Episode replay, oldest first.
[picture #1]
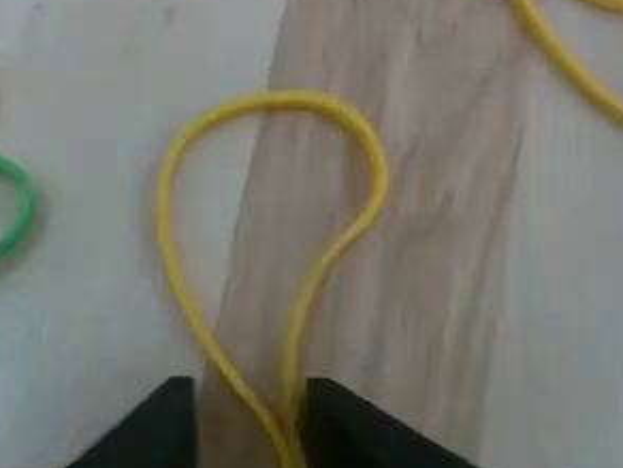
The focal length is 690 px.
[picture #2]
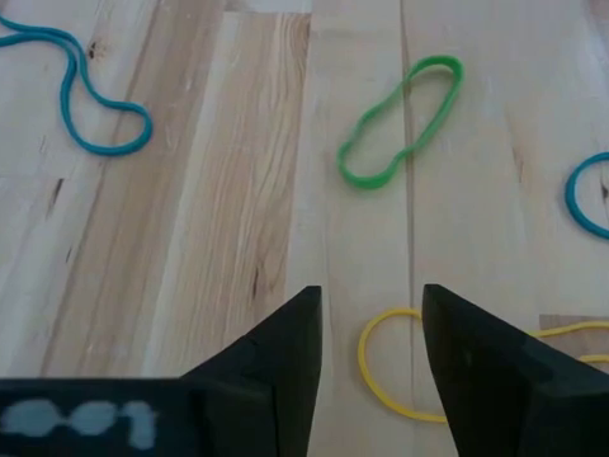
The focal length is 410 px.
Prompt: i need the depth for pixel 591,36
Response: The range from the camera to pixel 591,36 is 0.185 m.

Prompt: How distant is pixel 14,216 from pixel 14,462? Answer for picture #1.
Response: Straight-line distance, pixel 14,462 to pixel 14,216: 0.038 m.

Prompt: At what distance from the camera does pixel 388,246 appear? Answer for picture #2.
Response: Pixel 388,246 sits 0.148 m from the camera.

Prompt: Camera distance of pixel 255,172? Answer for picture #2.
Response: Looking through the camera, pixel 255,172 is about 0.167 m away.

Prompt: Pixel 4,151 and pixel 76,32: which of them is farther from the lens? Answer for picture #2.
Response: Measured from the camera, the farther of pixel 4,151 and pixel 76,32 is pixel 76,32.

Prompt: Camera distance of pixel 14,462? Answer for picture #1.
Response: From the lens, pixel 14,462 is about 0.095 m away.

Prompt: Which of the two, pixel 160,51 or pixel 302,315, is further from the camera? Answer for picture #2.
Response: In terms of distance to the camera, between pixel 160,51 and pixel 302,315 the larger belongs to pixel 160,51.

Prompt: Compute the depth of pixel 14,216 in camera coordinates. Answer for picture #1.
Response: The camera sees pixel 14,216 at a depth of 0.102 m.

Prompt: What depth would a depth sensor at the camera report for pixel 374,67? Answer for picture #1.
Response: From where the picture was taken, pixel 374,67 is about 0.122 m away.

